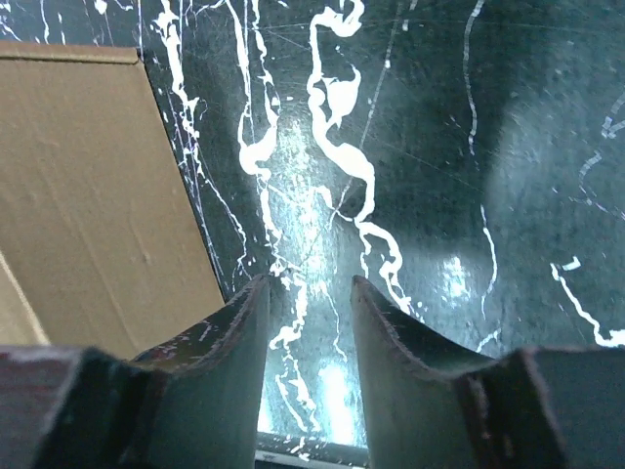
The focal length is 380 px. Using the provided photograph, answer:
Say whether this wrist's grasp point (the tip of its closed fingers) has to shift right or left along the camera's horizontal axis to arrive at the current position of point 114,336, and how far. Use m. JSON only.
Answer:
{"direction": "left", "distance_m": 0.080}

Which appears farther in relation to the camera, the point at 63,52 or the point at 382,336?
the point at 63,52

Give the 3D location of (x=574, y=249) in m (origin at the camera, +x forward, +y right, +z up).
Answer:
(0.155, 0.106, -0.005)

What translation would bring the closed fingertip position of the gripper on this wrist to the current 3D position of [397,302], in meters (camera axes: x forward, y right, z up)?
(0.039, 0.042, -0.012)

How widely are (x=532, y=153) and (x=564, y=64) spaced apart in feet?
0.10

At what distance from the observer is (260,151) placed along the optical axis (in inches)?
7.15

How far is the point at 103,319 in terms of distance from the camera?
14.9 cm

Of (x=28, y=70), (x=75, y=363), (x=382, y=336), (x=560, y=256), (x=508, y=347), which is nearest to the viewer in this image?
(x=75, y=363)

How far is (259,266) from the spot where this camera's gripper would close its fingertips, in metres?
0.06

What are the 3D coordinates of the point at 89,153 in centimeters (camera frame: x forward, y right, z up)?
(15.1, -9.1, 3.4)

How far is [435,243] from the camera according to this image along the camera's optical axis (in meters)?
0.17

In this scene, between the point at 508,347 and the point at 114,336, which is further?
the point at 508,347

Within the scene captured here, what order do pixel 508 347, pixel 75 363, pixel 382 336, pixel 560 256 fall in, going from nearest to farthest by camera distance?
pixel 75 363 < pixel 382 336 < pixel 560 256 < pixel 508 347

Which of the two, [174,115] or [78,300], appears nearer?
[78,300]

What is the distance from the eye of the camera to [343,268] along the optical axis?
0.19 metres

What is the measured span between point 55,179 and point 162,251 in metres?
0.06

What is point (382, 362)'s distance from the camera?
0.279ft

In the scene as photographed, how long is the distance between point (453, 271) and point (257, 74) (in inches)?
4.90

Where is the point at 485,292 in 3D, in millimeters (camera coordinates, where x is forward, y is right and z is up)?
(173, 77, -25)

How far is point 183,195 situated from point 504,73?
0.511 ft

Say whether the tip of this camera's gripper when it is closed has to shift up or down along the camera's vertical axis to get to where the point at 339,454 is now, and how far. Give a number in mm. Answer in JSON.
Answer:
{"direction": "down", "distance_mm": 128}

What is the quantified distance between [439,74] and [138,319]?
0.528ft

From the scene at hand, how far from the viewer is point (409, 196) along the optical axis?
0.551ft

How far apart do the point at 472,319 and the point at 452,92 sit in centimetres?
10.2

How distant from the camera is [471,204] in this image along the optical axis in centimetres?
16.1

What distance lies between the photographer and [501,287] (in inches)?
6.70

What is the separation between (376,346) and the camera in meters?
0.09
